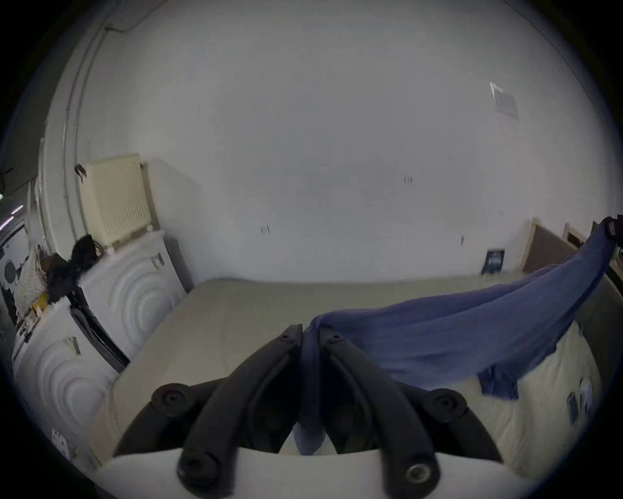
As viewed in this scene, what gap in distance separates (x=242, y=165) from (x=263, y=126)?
0.192 m

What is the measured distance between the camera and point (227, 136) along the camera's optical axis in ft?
2.168

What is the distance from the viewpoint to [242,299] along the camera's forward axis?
77.9cm

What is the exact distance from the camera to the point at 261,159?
0.695 metres

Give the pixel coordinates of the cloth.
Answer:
[438, 334]

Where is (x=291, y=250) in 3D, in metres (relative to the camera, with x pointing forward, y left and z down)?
(0.859, 0.095, 0.000)

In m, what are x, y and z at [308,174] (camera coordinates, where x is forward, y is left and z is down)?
(0.704, 0.014, -0.304)

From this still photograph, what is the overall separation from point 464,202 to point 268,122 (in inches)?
36.78

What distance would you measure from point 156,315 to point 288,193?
0.914 metres

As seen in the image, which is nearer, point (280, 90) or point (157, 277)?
point (280, 90)

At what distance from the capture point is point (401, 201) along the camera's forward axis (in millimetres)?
695

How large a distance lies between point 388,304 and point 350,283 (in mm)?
220

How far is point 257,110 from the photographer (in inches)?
23.66

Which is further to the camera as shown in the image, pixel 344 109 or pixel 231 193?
pixel 231 193

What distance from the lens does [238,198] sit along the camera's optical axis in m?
0.784

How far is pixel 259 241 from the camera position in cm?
86.3

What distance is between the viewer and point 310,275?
90.2 centimetres
